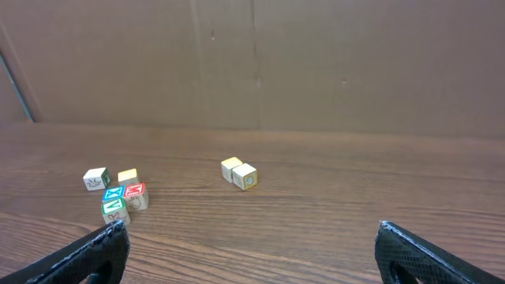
- Hey, how wide's the whitish block at 245,172? In metres, please. Format: JSON
- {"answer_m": 0.040}
- What distance separates the small red-framed wooden cube at 136,197 from the camera? In metres, please. Format: JSON
- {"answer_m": 0.390}
- If I'm looking through this camera, how far away is the whitish block at 245,172? In metres, please. Format: JSON
- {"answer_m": 0.422}
